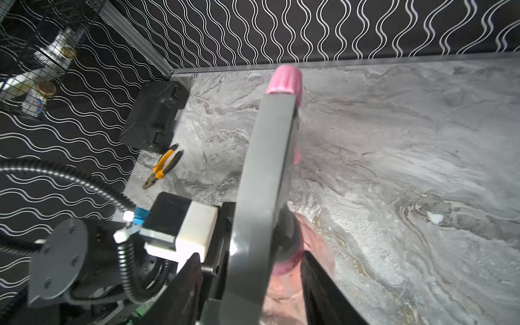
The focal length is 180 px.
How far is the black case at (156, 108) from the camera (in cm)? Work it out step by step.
Physical span ≈ 23.1 cm
Edge pixels: (141, 149), (167, 81)
Apparent span = √((167 − 141)² + (149 − 81)²) = 73 px
Depth = focal length × physical span ÷ apparent span = 180 × 23.1 ÷ 73 = 57.0 cm
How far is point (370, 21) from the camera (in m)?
0.39
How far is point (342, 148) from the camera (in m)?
0.41
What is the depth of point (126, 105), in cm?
66.8
